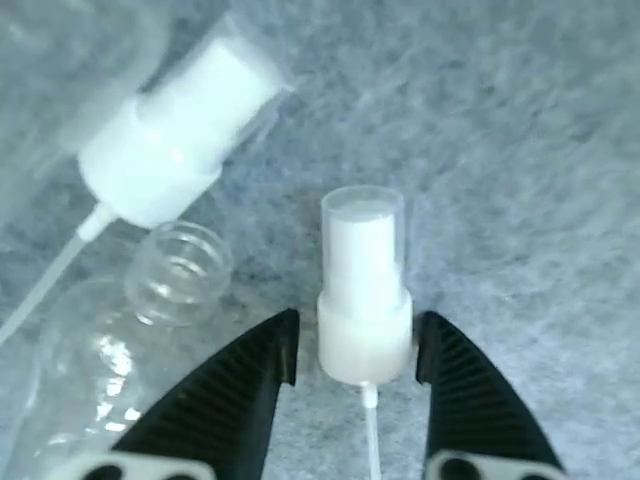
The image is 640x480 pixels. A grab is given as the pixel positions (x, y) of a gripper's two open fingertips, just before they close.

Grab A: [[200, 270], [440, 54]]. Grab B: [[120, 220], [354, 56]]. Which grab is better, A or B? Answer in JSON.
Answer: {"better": "B", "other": "misses"}

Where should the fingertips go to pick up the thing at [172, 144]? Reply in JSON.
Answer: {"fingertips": [[109, 23], [275, 198]]}

